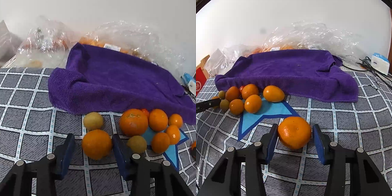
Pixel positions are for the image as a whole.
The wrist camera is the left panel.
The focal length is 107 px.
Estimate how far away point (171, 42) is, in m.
0.340
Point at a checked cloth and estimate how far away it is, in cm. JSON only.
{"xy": [9, 113], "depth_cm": 12.2}
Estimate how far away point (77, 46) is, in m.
0.209
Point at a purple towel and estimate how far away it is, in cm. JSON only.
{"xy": [120, 86], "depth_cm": 20.9}
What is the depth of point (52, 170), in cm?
6.3
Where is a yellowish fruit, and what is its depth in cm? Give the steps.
Location: (93, 121)
Endpoints: (83, 122), (103, 119)
Span in pixels = √((103 − 83)² + (122 − 119)²) = 20 px
True span ≈ 2.6 cm
Distance from the camera = focal length × true span ÷ span in pixels = 107 × 2.6 ÷ 20 = 13.9 cm
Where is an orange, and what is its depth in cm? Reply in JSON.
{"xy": [97, 144], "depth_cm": 10.1}
